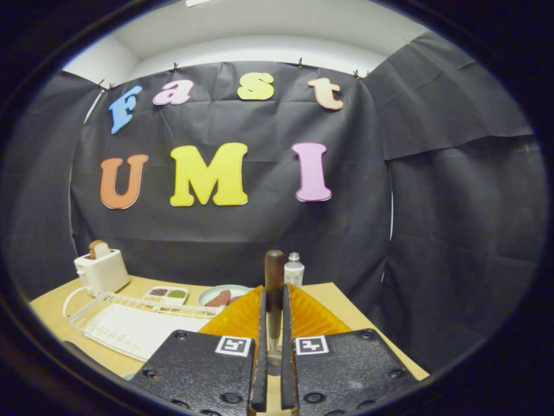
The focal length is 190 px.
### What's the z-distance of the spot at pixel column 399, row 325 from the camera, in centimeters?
57.0 centimeters

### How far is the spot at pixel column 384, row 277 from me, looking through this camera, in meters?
0.797 meters

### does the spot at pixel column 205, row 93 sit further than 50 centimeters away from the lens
yes

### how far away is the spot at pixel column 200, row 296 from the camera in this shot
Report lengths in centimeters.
51.9 centimeters

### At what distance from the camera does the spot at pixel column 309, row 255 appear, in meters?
0.789 meters

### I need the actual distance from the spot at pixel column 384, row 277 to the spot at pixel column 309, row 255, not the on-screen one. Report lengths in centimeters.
46.3 centimeters

